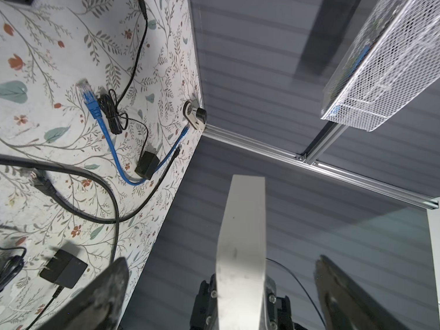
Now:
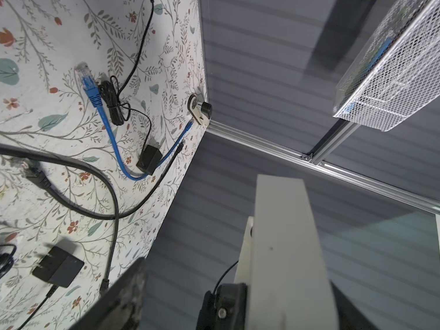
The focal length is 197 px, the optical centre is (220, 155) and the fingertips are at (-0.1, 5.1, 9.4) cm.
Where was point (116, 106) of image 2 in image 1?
[114, 117]
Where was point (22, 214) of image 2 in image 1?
[31, 220]
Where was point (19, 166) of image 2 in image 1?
[28, 176]
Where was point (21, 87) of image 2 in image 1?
[29, 104]
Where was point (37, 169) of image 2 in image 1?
[43, 178]
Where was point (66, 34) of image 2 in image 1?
[68, 54]
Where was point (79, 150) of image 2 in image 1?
[81, 159]
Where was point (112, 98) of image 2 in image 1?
[111, 110]
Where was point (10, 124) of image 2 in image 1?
[20, 138]
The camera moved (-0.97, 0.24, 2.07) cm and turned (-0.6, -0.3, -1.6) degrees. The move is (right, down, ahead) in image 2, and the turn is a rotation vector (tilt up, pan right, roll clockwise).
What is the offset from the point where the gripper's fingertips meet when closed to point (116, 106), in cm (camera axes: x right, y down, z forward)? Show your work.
Same point in image 1: (114, 117)
Lens distortion: small
With the camera's turn undone = (114, 117) rotated by (0.6, 0.3, 1.6) degrees = (116, 112)
Parallax in y = 112 − 106 = 6 px, too small to triangulate
Estimated depth ≈ 27.0 cm
Right of the camera ≈ -14.4 cm
Down from the camera ≈ -6.3 cm
From the fingertips = (right, down, depth) − fingertips = (-14.4, -6.3, 27.0) − (-0.1, 5.1, 9.4) = (-14.3, -11.4, 17.6) cm
Between the fingers? no
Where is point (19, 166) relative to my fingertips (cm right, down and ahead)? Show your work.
Same point in image 1: (28, 176)
Lens distortion: small
With the camera's turn undone = (28, 176) rotated by (0.6, 0.3, 1.6) degrees = (30, 168)
Parallax in x = 30 − 19 = 11 px
Pixels from centre = 30 − 220 = -190 px
Depth = (focal length × move right − pixels from centre × move ahead) ÷ parallax = (197 × (-0.97) − (-190) × 2.07) ÷ 11 = (-191.09 − (-393.3)) ÷ 11 = 202.21 ÷ 11 = 18.4 cm
Right of the camera = (x − centre x) × depth ÷ focal length = (19 − 220) × 18.4 ÷ 197 = -18.8 cm
Down from the camera = (y − centre y) × depth ÷ focal length = (166 − 155) × 18.4 ÷ 197 = 1.0 cm
From the fingertips = (right, down, depth) − fingertips = (-18.8, 1.0, 18.4) − (-0.1, 5.1, 9.4) = (-18.7, -4.1, 9.0) cm
Between the fingers? no
